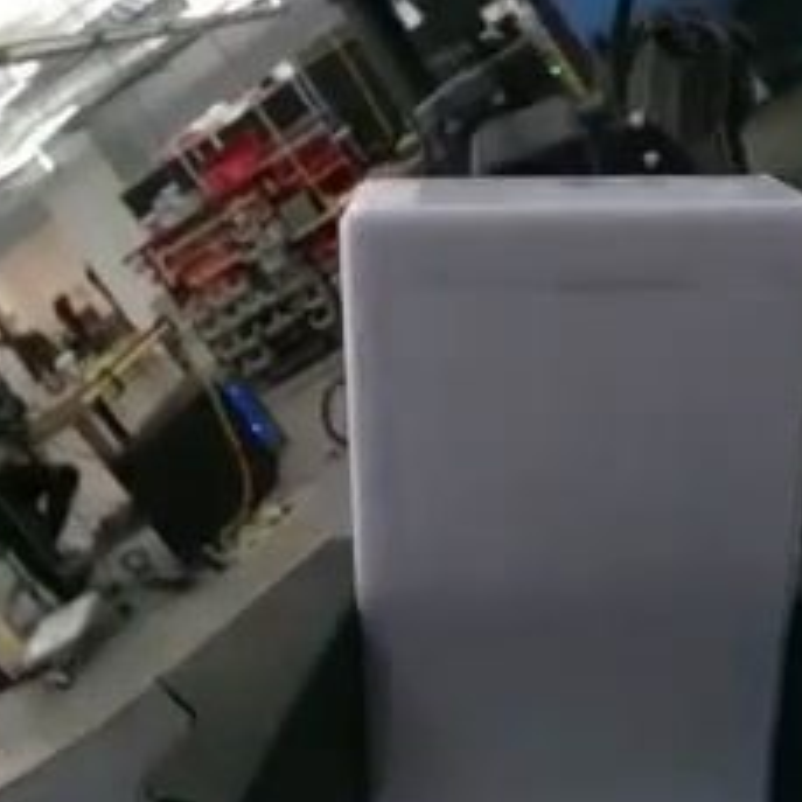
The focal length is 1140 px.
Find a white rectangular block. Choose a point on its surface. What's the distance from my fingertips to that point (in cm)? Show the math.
Where the fingertips would meet: at (564, 580), depth ≈ 11.0 cm
White rectangular block: at (583, 313), depth ≈ 8.1 cm
Forward = object depth - fingertip depth = 8.1 - 11.0 = -2.9 cm
Right of the fingertips ≈ -0.1 cm
Down from the fingertips ≈ -2.4 cm
Total distance = sqrt(forward^2 + right^2 + down^2) = sqrt((-2.9)^2 + (-0.1)^2 + (-2.4)^2) = 3.8 cm
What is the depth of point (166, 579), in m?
4.420
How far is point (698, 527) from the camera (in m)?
0.085
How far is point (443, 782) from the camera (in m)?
0.092
